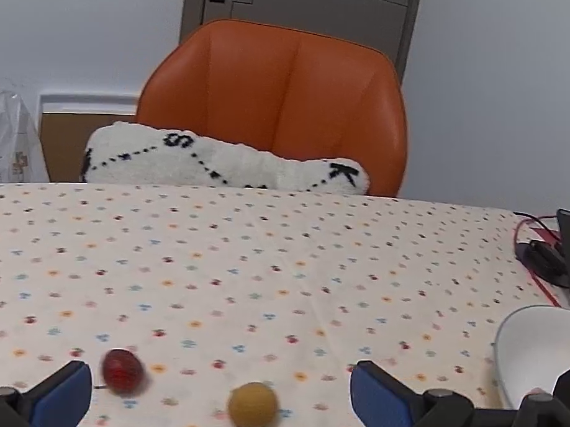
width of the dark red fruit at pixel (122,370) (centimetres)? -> ~2.5 centimetres
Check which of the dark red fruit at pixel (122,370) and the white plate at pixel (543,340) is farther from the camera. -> The white plate
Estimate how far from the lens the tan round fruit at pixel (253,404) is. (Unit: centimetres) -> ~23.7 centimetres
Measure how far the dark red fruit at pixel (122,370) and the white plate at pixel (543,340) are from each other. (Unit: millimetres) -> ~316 millimetres
